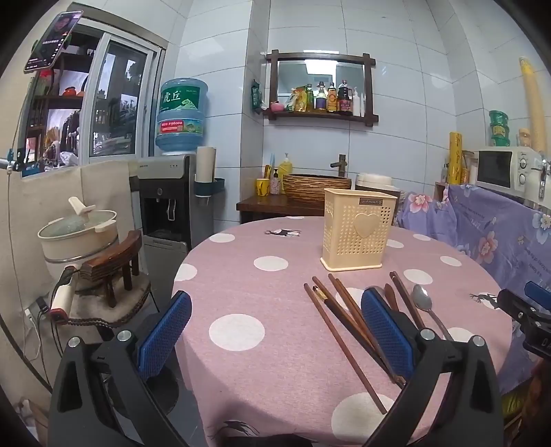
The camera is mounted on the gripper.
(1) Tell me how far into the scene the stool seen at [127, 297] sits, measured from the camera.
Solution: 0.428 meters
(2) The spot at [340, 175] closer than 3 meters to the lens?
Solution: yes
